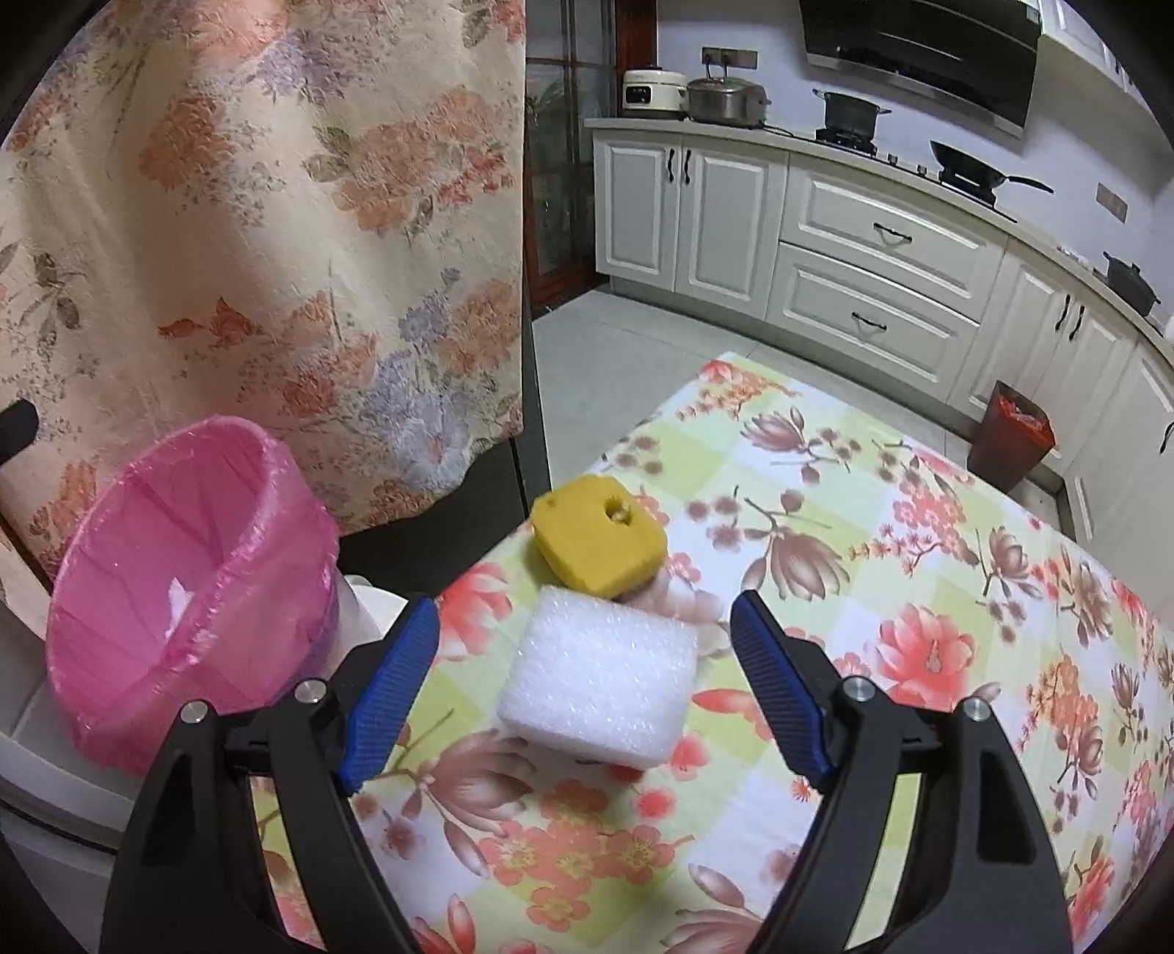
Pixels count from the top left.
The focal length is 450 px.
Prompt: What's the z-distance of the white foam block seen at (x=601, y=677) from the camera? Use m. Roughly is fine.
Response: About 0.14 m.

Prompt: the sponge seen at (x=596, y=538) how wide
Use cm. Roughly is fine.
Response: About 6 cm.

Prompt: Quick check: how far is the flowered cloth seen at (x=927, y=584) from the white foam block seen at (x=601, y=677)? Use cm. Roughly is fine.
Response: About 22 cm.

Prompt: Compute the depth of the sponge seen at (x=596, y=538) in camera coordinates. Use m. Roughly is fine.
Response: About 0.22 m.

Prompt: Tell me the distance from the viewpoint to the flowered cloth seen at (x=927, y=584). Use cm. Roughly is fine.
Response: About 22 cm.

